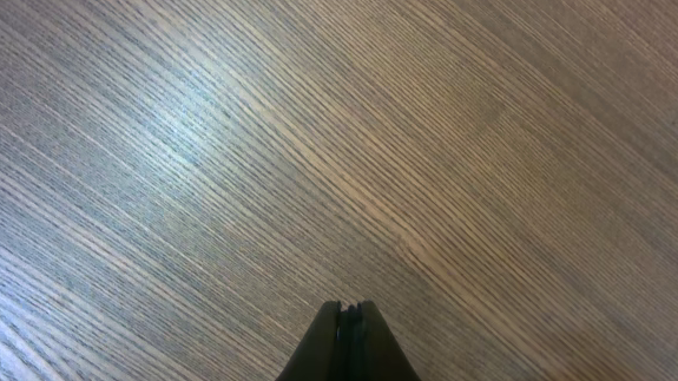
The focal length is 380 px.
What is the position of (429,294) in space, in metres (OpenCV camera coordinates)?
(0.044, 0.050, 0.182)

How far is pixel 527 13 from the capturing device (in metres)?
0.214

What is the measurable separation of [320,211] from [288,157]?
0.096 feet

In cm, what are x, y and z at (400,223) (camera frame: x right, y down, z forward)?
(3.0, 1.6, 18.4)

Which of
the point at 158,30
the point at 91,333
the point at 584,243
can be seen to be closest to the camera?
the point at 91,333

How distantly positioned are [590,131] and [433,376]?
6.25 inches

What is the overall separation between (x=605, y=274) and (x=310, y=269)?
15.9 centimetres

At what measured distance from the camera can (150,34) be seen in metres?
0.177

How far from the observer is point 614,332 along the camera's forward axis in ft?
0.644

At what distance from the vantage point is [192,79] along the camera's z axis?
0.177m

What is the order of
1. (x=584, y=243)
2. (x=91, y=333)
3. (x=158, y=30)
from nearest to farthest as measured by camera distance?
1. (x=91, y=333)
2. (x=158, y=30)
3. (x=584, y=243)

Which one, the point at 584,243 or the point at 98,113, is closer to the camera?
the point at 98,113

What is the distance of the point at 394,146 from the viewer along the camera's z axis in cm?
18.9

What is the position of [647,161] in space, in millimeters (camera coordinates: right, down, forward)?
(180, -17, 214)

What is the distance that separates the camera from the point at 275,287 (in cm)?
17.1

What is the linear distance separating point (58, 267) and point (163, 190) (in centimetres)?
5.0

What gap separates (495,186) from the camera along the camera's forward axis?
19.5cm

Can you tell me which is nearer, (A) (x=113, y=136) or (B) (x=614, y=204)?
(A) (x=113, y=136)

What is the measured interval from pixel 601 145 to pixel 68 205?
0.268m

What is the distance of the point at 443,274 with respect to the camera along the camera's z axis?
0.606 ft

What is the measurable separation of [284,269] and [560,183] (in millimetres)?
153

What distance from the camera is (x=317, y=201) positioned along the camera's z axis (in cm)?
18.0

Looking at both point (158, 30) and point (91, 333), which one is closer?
point (91, 333)
